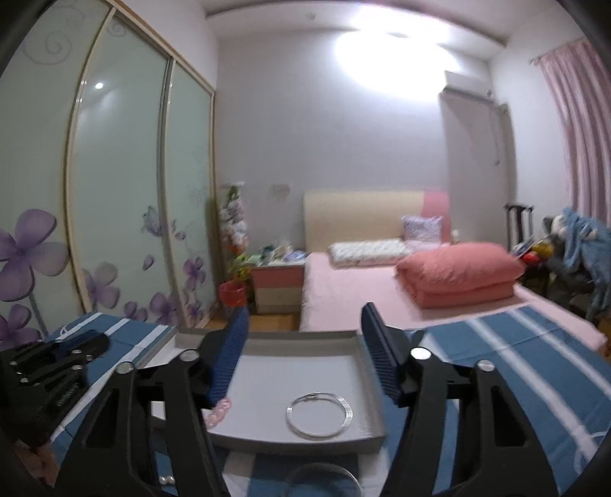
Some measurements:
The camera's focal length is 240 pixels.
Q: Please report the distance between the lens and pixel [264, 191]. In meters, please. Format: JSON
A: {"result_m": 2.177}
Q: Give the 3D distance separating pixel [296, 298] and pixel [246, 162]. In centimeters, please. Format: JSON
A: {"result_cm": 136.5}
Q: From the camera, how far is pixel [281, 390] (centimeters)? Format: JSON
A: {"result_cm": 26.7}
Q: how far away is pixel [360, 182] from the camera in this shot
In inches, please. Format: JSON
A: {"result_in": 83.4}
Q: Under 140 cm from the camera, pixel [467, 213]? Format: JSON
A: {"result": false}
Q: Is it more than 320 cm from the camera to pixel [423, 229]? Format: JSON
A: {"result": false}
